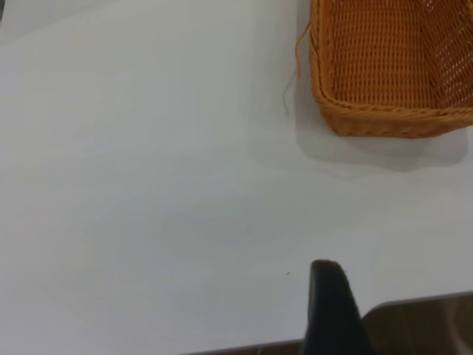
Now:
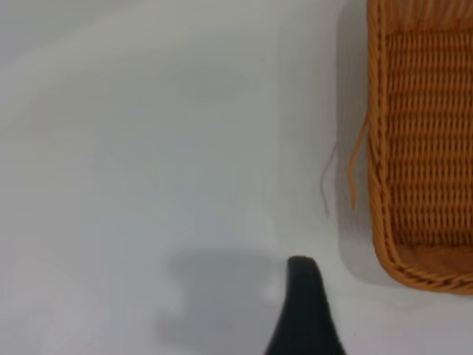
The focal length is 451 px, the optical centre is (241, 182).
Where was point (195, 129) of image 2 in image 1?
[189, 61]
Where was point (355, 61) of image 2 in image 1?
[310, 22]
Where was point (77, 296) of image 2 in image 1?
[87, 166]
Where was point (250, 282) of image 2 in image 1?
[226, 159]
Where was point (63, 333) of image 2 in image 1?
[73, 191]
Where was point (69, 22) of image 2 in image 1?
out of view
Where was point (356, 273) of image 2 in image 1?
[309, 153]
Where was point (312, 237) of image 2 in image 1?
[275, 130]
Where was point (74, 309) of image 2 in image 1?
[84, 175]
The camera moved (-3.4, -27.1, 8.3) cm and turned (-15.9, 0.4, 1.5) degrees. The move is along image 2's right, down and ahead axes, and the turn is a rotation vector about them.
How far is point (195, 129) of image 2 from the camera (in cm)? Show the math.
In image 1: (189, 61)
Lens distortion: small
With the camera's turn undone = (189, 61) rotated by (15.9, -0.4, -1.5) degrees = (174, -87)
Disparity in y = -87 - 129 = -216 px
Pixels from centre = -87 - 182 = -269 px
Depth = (focal length × move down - pixels from centre × move ahead) / disparity = (451 × (-27.1) - (-269) × 8.3) / (-216) = (-12222.1 - (-2232.7)) / (-216) = -9989.4 / (-216) = 46.2 cm
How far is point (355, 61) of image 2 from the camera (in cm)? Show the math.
In image 1: (310, 22)
Lens distortion: small
With the camera's turn undone = (310, 22) rotated by (15.9, -0.4, -1.5) degrees = (311, -141)
Disparity in y = -141 - 61 = -202 px
Pixels from centre = -141 - 182 = -323 px
Depth = (focal length × move down - pixels from centre × move ahead) / disparity = (451 × (-27.1) - (-323) × 8.3) / (-202) = (-12222.1 - (-2680.9)) / (-202) = -9541.2 / (-202) = 47.2 cm
